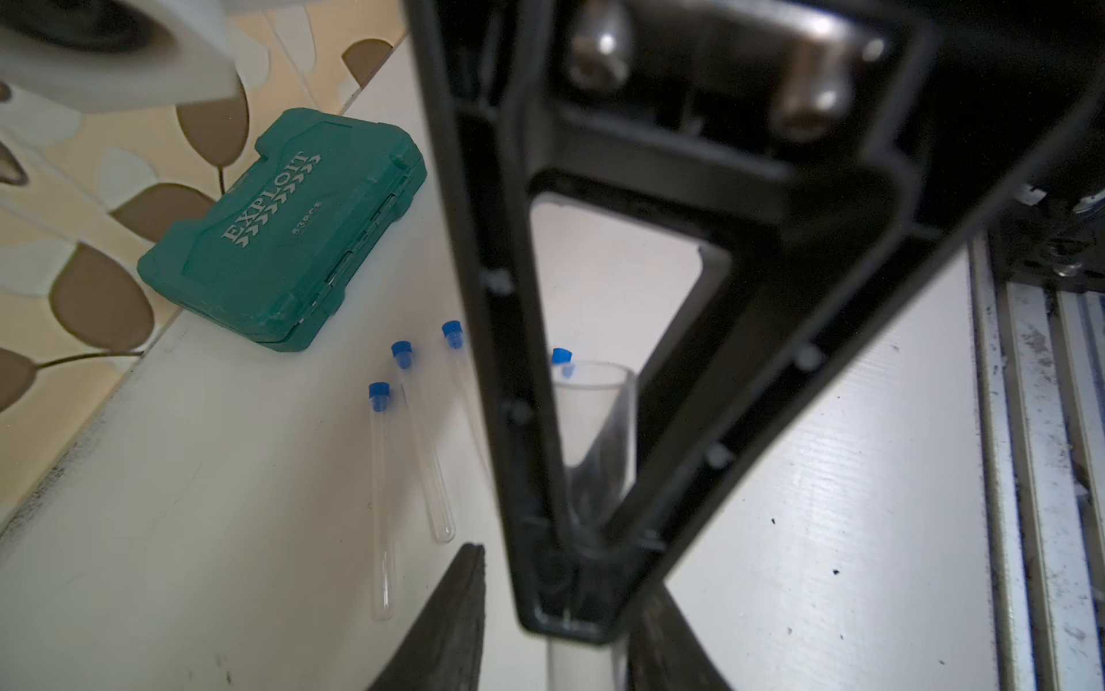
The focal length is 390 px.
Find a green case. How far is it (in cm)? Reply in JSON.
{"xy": [259, 267], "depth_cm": 34.2}
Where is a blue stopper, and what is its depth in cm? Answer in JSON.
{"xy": [400, 349], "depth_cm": 33.5}
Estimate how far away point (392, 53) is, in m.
0.580
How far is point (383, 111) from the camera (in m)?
0.516
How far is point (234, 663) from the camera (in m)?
0.260
